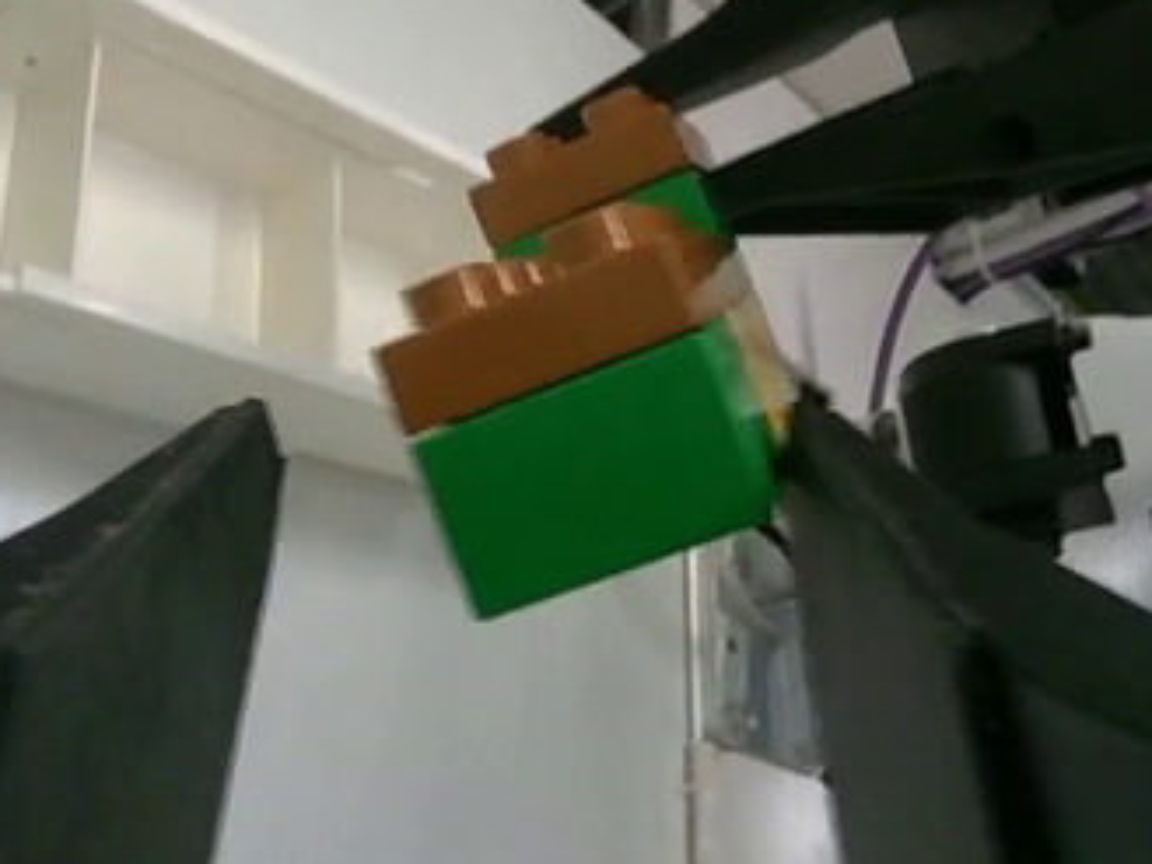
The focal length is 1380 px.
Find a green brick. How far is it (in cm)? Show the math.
Location: (597, 473)
Edge pixels: (569, 381), (638, 564)
Size in pixels = sqrt((638 - 569)**2 + (564 - 381)**2) = 196 px
True size ~ 1.9 cm
Distance from the camera = focal length * true size / size in pixels = 1380 * 1.9 / 196 = 13.4 cm
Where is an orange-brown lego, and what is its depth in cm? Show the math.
Location: (635, 141)
Edge pixels: (470, 204), (679, 122)
Size in pixels = sqrt((679 - 470)**2 + (204 - 122)**2) = 225 px
True size ~ 3.2 cm
Distance from the camera = focal length * true size / size in pixels = 1380 * 3.2 / 225 = 19.6 cm
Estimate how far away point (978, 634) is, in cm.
8.2
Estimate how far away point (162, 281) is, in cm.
40.6
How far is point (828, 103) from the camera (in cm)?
82.3
